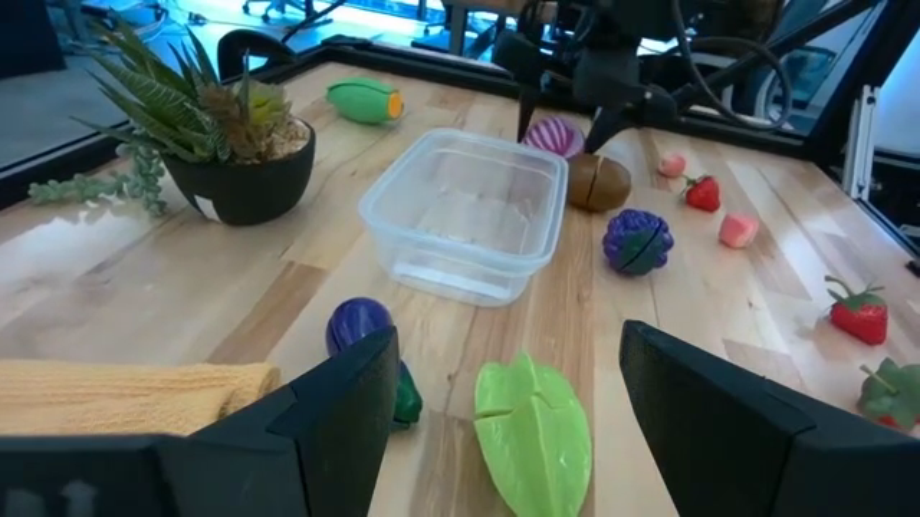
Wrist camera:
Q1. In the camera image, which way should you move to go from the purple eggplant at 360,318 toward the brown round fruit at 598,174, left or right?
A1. right

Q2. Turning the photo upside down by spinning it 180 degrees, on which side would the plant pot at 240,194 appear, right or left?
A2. right

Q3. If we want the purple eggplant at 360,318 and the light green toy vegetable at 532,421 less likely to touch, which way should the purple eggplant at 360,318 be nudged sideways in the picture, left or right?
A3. left

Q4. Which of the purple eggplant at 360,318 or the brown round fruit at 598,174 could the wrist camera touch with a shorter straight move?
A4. the purple eggplant

